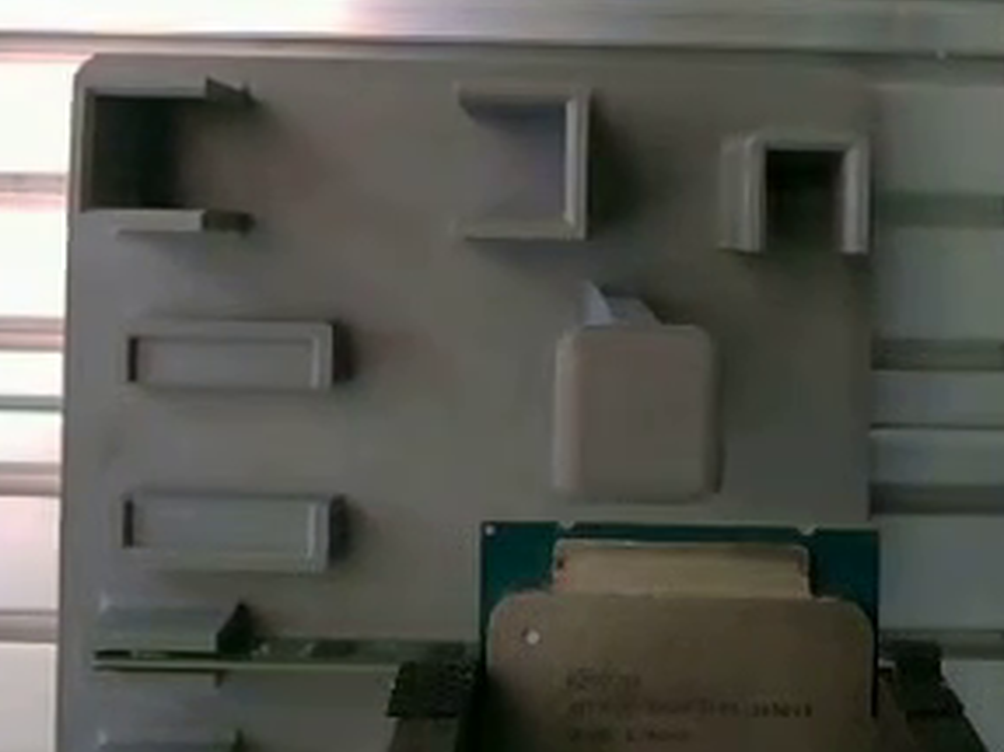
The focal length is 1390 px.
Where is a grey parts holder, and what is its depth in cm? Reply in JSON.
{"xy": [400, 306], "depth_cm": 37.7}
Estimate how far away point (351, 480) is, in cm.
37.5
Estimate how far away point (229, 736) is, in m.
0.37
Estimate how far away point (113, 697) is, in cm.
37.2
